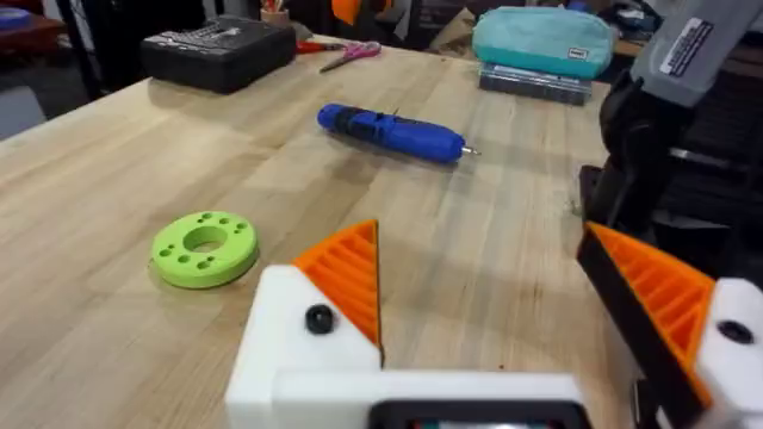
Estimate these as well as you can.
Where in the image do you see the teal pouch, and how far from the camera (in centimetres)? If it isn't there, say "not visible".
Answer:
(543, 37), 74 centimetres
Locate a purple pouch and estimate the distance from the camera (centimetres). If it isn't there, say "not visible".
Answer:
not visible
